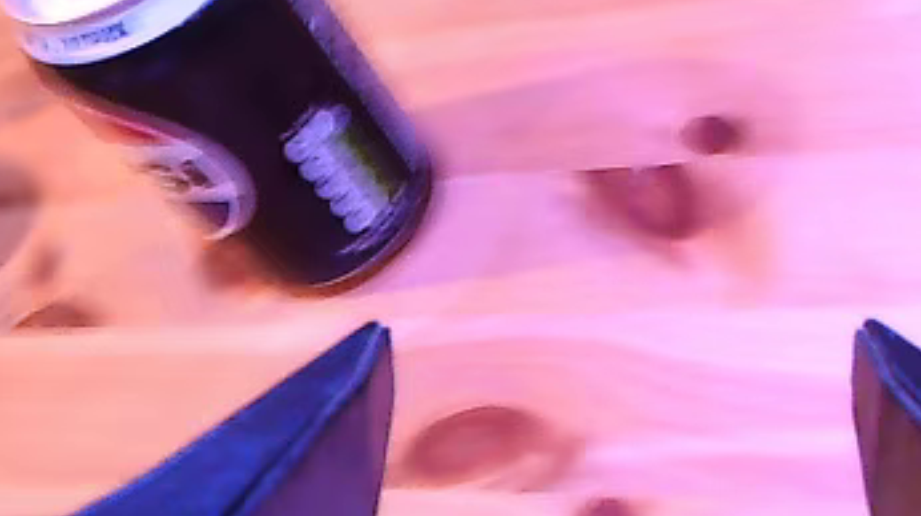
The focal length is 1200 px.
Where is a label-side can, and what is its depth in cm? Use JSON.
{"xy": [163, 6], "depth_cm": 26.3}
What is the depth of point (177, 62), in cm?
26.8
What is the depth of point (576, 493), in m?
0.280
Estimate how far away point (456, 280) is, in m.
0.329
